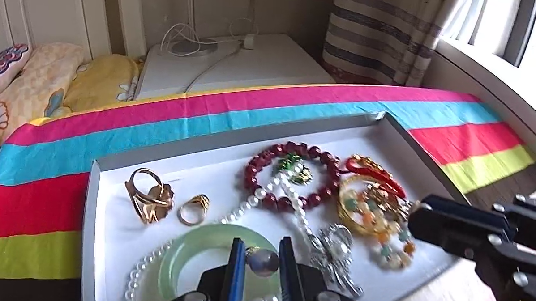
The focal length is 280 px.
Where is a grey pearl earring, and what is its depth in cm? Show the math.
Position in the image: (263, 263)
Edge pixels: (261, 276), (263, 248)
Size in the image = sqrt((263 - 261)**2 + (276 - 248)**2) = 28 px
Actual size ~ 1.3 cm
Depth = focal length * actual size / size in the image = 280 * 1.3 / 28 = 13.0 cm
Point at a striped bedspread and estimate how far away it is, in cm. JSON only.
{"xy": [40, 207], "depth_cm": 19.4}
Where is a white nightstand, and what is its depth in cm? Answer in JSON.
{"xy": [232, 64], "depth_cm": 71.8}
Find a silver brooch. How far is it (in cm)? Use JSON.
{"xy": [335, 252], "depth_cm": 17.4}
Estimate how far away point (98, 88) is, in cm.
63.0
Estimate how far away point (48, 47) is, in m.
0.623
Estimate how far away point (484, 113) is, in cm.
38.4
